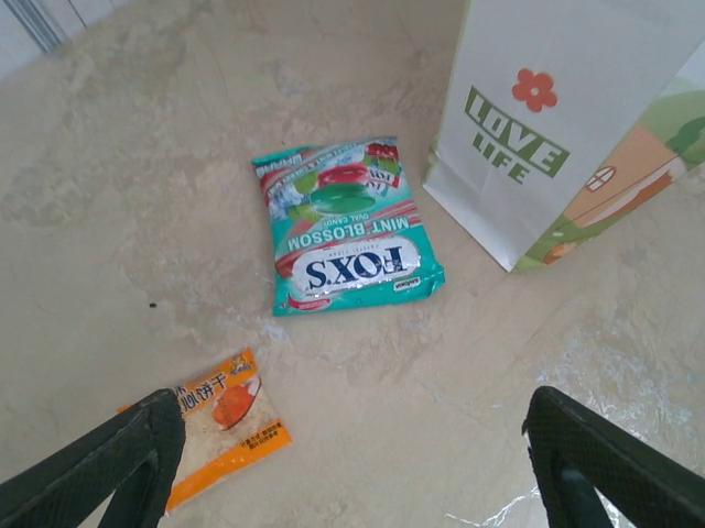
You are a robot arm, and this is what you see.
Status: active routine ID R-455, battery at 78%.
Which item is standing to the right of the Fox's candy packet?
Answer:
A white paper bag
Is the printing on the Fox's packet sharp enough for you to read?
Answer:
Yes, it's readable
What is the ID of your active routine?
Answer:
R-455
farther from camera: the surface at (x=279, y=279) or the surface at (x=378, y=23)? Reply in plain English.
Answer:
Between the surface at (x=279, y=279) and the surface at (x=378, y=23), the greater distance from the camera belongs to the surface at (x=378, y=23).
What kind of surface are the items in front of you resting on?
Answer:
They are resting on a beige, marbled-looking surface.
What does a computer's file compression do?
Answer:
It encodes data more compactly so that a file takes up less storage space.
